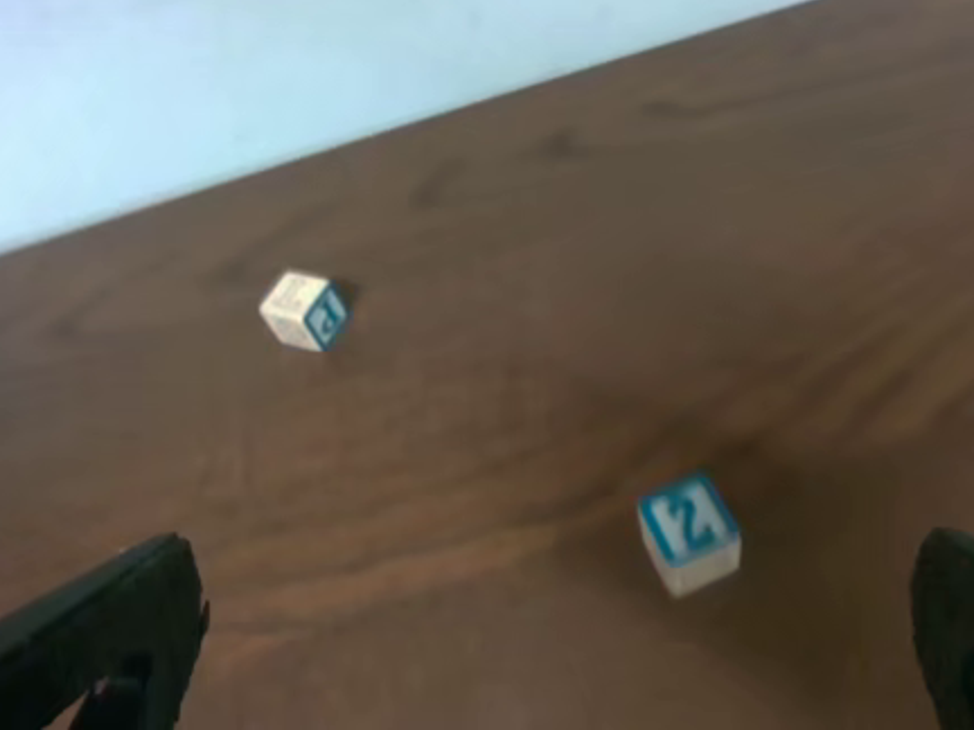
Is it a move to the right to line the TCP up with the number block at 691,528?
Yes
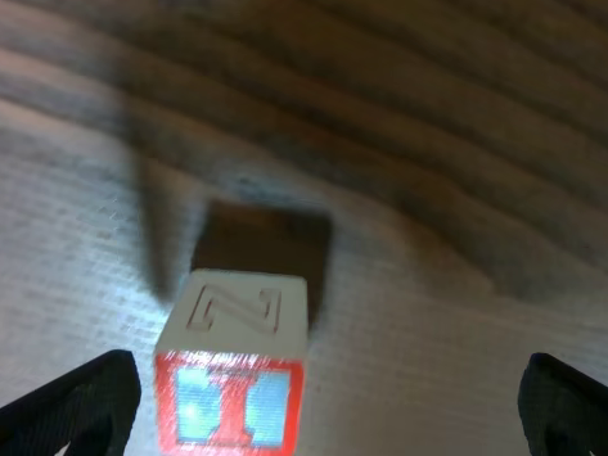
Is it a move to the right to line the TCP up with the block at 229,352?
No
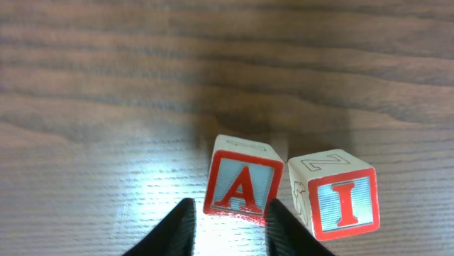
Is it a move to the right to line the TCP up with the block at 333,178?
Yes
